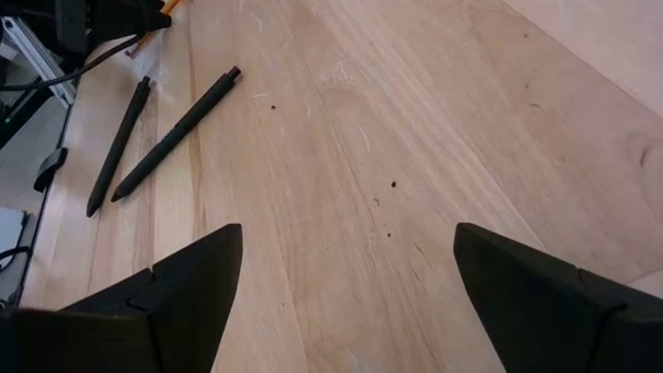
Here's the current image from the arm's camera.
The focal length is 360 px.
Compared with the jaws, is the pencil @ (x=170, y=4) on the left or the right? Left, I think.
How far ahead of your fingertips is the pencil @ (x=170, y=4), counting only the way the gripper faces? I'd say 35.3 centimetres.
